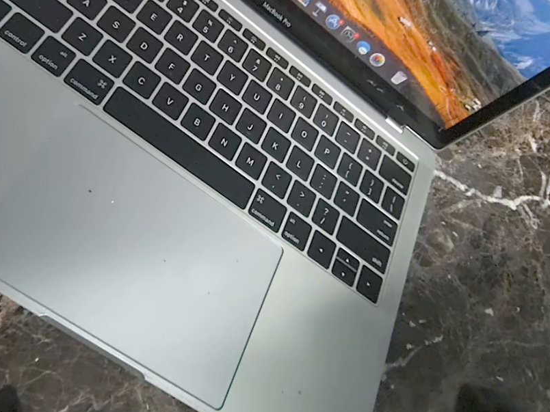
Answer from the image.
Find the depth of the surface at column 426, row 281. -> 324mm, roughly.
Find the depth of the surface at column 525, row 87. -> 287mm, roughly.
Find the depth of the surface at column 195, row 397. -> 235mm, roughly.
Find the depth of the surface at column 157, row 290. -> 234mm, roughly.
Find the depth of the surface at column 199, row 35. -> 273mm, roughly.
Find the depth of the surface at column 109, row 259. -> 225mm, roughly.
